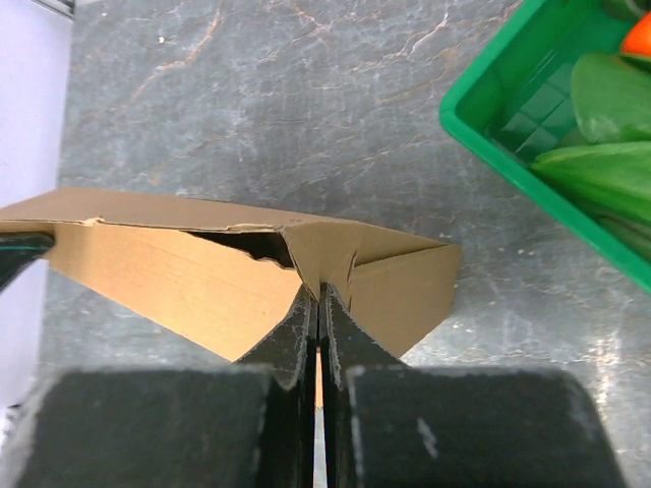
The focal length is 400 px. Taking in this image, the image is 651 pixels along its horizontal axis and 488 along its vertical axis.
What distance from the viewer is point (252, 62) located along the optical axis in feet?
1.447

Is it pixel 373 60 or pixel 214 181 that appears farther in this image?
pixel 214 181

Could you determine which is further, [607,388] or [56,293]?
[56,293]

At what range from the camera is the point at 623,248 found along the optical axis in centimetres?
21.7

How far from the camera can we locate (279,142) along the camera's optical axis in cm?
41.9

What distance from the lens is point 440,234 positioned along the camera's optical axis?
1.081 feet

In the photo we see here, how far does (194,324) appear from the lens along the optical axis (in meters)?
0.213

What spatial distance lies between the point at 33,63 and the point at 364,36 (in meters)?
0.615

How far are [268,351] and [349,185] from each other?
0.301m

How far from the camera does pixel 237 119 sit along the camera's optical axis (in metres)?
0.451

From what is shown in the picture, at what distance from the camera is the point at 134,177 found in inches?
21.46

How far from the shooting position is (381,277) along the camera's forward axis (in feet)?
0.625

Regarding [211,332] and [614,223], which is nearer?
[211,332]

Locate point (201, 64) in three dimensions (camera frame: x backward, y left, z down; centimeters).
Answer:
(-48.3, 14.9, -22.0)

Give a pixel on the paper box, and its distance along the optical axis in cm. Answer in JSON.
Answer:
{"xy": [173, 275], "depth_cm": 22.1}

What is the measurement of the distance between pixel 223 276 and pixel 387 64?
0.263 meters

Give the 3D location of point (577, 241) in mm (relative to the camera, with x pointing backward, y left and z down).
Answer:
(-280, -180, -2)

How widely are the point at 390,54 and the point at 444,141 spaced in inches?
3.90
